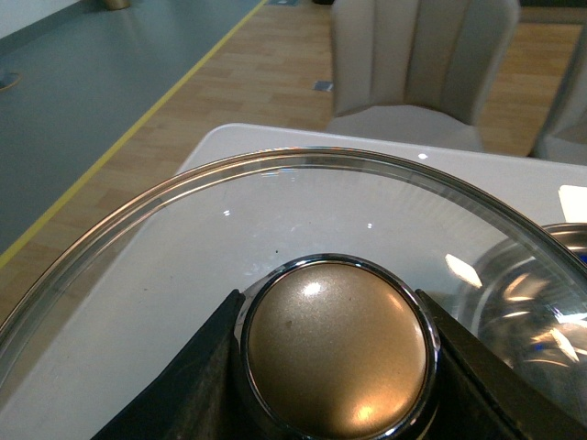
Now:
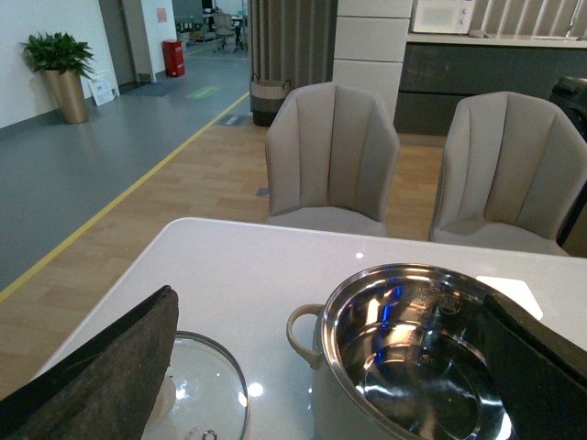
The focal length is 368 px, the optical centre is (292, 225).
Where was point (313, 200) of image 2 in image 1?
[386, 97]
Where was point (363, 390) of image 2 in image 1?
hidden
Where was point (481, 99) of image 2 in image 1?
out of view
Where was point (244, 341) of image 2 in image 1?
hidden
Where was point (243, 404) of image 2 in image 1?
hidden
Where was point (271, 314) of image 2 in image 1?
hidden
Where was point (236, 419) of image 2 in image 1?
hidden
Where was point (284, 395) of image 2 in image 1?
hidden
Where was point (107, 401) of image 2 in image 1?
on the gripper
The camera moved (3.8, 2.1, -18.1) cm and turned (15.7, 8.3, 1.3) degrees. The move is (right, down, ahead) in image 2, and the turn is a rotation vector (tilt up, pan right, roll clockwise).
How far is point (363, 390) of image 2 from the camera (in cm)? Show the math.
Same point in image 1: hidden, so can't triangulate
Estimated depth ≈ 42.0 cm
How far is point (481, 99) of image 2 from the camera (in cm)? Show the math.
Same point in image 1: out of view, so can't triangulate
Estimated depth ≈ 124.2 cm
